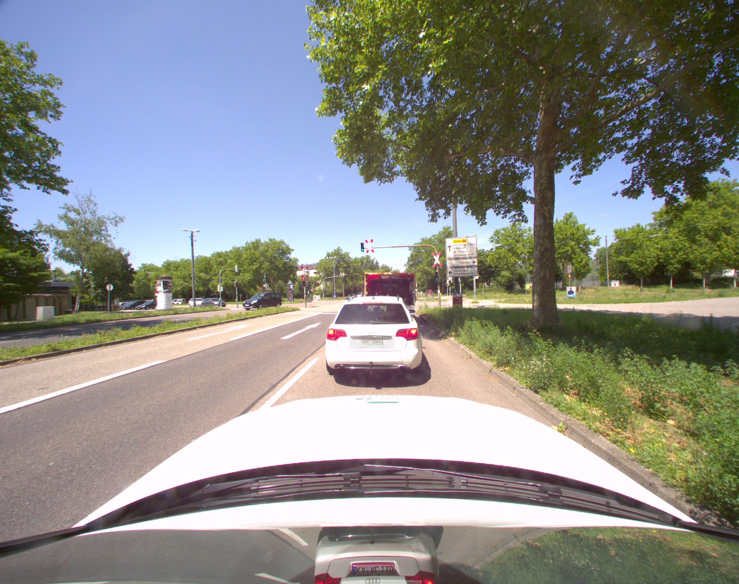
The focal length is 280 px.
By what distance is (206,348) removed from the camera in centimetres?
779

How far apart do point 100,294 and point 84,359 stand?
122 feet

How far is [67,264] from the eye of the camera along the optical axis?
1200 inches

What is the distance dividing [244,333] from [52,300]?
1457 inches

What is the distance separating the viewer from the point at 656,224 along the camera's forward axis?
49.2 m

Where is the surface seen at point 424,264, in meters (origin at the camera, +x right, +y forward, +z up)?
(11.14, 62.02, 5.70)

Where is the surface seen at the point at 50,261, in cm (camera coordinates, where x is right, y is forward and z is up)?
(-2846, 2426, 248)

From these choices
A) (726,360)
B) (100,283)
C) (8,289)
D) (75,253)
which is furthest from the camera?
(100,283)

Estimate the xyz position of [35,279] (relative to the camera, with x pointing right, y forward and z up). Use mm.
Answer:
(-26994, 22019, 843)

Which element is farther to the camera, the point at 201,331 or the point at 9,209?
the point at 9,209

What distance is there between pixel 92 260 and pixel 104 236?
2999mm

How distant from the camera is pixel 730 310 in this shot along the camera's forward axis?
1320 cm

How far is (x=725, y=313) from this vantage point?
12202 millimetres

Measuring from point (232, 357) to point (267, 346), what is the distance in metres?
1.44

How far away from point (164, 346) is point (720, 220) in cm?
6377

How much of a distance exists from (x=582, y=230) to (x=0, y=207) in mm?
62920

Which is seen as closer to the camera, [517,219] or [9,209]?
[517,219]

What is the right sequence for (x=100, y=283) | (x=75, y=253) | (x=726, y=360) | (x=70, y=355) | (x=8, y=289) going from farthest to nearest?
(x=100, y=283) > (x=75, y=253) > (x=8, y=289) > (x=70, y=355) > (x=726, y=360)

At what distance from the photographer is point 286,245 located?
2920 inches

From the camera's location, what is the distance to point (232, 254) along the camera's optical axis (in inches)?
3018

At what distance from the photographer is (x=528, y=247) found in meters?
48.7

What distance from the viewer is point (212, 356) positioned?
273 inches

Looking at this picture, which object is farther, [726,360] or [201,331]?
[201,331]
